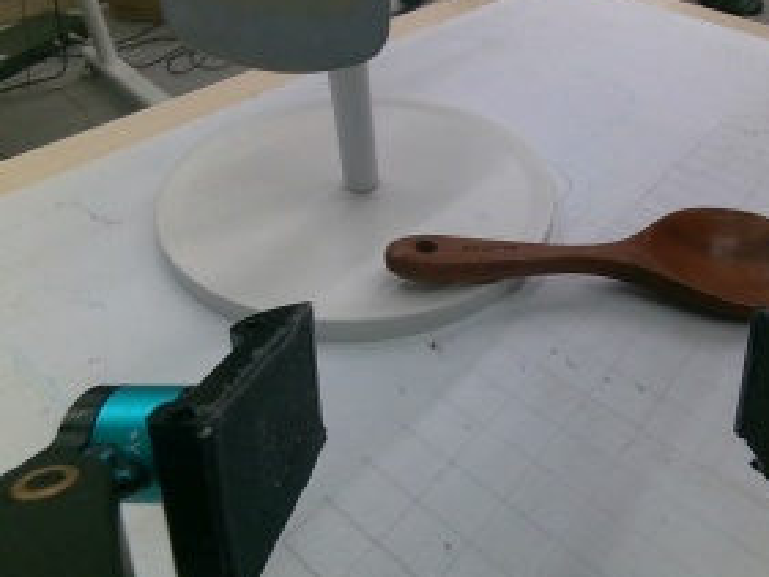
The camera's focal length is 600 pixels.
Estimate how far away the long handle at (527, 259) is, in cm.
27.1
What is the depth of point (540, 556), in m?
0.195
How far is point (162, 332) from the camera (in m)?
0.254
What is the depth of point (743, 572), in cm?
19.5
